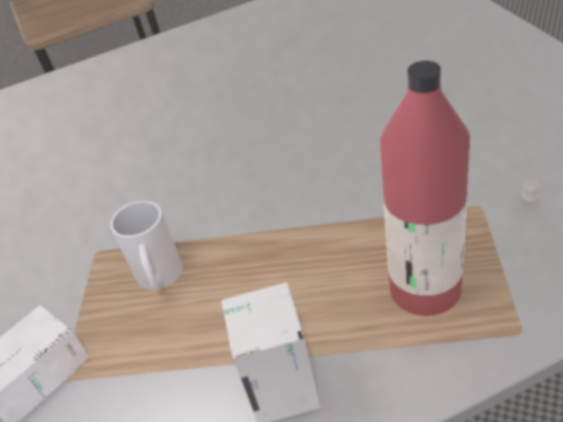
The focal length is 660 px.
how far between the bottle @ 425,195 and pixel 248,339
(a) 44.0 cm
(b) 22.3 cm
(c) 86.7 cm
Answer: b
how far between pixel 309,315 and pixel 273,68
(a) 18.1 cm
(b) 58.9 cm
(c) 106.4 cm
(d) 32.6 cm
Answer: b
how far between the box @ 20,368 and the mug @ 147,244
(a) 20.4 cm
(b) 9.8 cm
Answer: a
